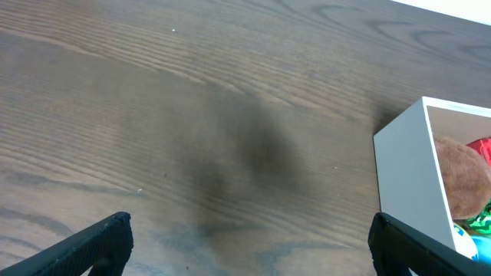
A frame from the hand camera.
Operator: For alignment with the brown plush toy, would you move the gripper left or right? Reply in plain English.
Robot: Measured against the claw, the brown plush toy lies right.
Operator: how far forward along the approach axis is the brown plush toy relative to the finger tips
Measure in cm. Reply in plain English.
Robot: The along-axis distance from the fingertips to the brown plush toy works out to 15.8 centimeters.
